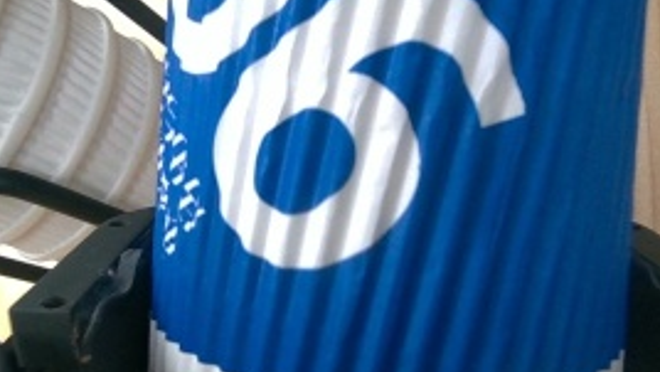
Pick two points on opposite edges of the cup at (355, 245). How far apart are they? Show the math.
Actual size ≈ 5.1 cm
Endpoints: (156, 235), (626, 259)
Apparent size = √((626 - 156)² + (259 - 235)²) = 471 px
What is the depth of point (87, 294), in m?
0.067
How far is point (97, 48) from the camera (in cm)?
14.4
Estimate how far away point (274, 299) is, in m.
0.049
